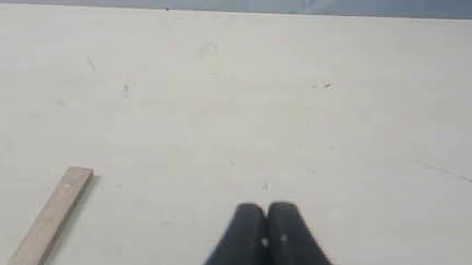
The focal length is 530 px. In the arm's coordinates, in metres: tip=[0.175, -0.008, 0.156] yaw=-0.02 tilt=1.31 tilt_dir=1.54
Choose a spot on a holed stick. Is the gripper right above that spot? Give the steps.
Holed stick: at (43, 232)
Spot straight below the gripper: below the image
Offset right in the image: about -0.135 m
Offset up in the image: about 0.159 m
Image right, in the arm's axes = (cos(yaw), sin(yaw)) = (cos(-0.02), sin(-0.02)) = (1.000, -0.020)
Image up, in the arm's axes = (-sin(yaw), cos(yaw)) = (0.020, 1.000)
Move = offset right * image right + offset up * image up = -0.135 * (1.000, -0.020) + 0.159 * (0.020, 1.000) = (-0.132, 0.162) m
Goal = tip + move = (0.175, -0.008) + (-0.132, 0.162) = (0.043, 0.154) m
Length of the move = sqrt((-0.132)^2 + 0.162^2) = 0.209 m
Lined up (within 0.02 m)? 0.209 >= 0.02, so no
